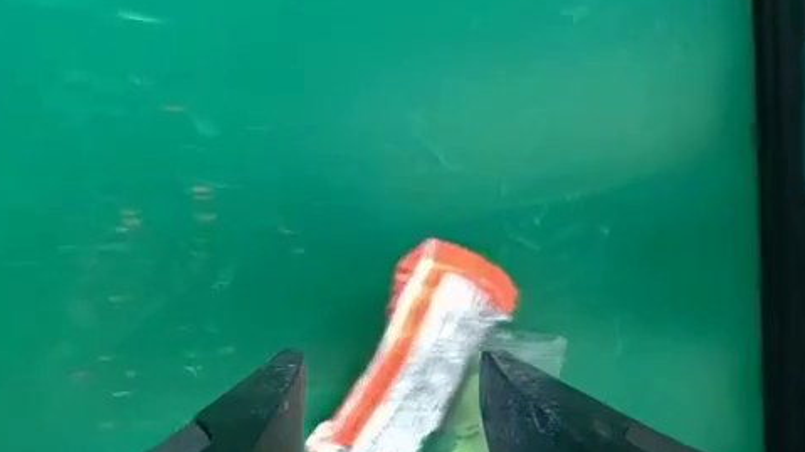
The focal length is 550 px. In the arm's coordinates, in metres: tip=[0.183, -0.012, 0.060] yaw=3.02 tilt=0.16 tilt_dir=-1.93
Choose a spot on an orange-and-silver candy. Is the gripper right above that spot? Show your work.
Orange-and-silver candy: at (412, 362)
Where the gripper would land: (379, 300)
Error right in the image ≈ 0.009 m
Error up in the image ≈ -0.015 m
Image right, in the arm's axes = (cos(yaw), sin(yaw)) = (cos(3.02), sin(3.02)) = (-0.993, 0.121)
Image up, in the arm's axes = (-sin(yaw), cos(yaw)) = (-0.121, -0.993)
Move = error right × image right + error up × image up = 0.009 × (-0.993, 0.121) + (-0.015) × (-0.121, -0.993) = (-0.007, 0.016) m
Goal = tip + move = (0.183, -0.012) + (-0.007, 0.016) = (0.176, 0.004) m
Length of the move = √((-0.007)² + 0.016²) = 0.017 m
Lined up (within 0.02 m)? 0.017 < 0.02, so yes
